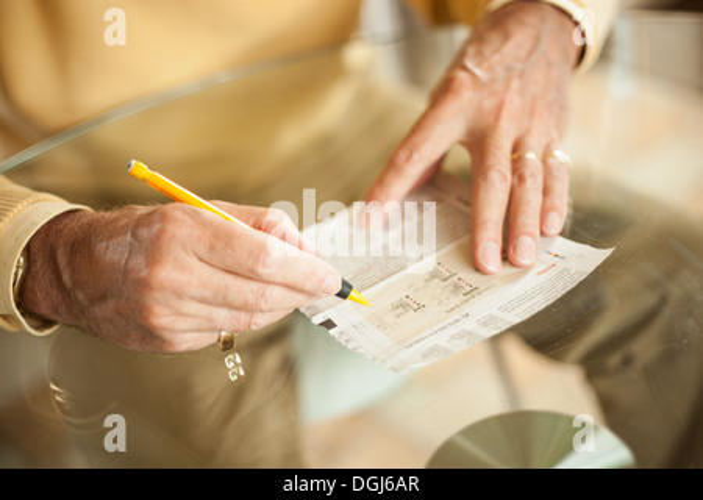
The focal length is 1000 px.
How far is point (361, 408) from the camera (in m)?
0.460
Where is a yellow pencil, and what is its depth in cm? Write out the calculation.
Position in the image: (202, 203)
Endpoints: (130, 163), (367, 303)
Size in the image = √((367 - 130)² + (303 - 163)²) = 275 px
Real size ≈ 13.4 cm
Depth = focal length × real size / size in the image = 1000 × 13.4 / 275 = 48.7 cm
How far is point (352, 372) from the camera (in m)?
0.475
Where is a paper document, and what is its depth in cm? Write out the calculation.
Position in the image: (433, 280)
Endpoints: (302, 311), (608, 255)
Size in the image = √((608 - 302)² + (311 - 255)²) = 311 px
Real size ≈ 15.8 cm
Depth = focal length × real size / size in the image = 1000 × 15.8 / 311 = 50.8 cm
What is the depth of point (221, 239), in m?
0.443
